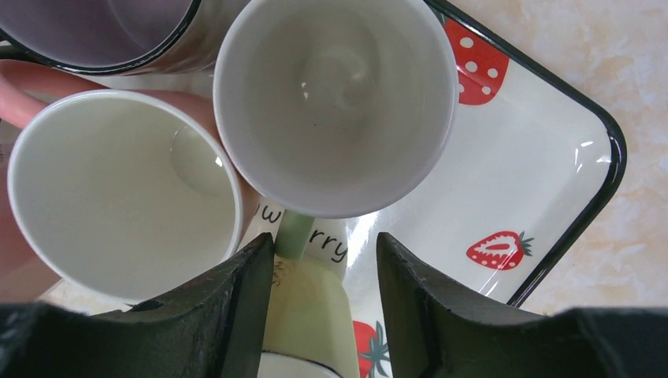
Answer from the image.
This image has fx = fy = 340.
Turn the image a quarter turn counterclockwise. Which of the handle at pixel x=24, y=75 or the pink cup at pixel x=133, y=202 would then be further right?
The pink cup
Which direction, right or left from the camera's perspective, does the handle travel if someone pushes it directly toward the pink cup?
Right
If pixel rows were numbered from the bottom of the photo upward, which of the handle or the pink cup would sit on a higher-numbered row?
The handle
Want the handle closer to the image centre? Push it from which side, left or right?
Left
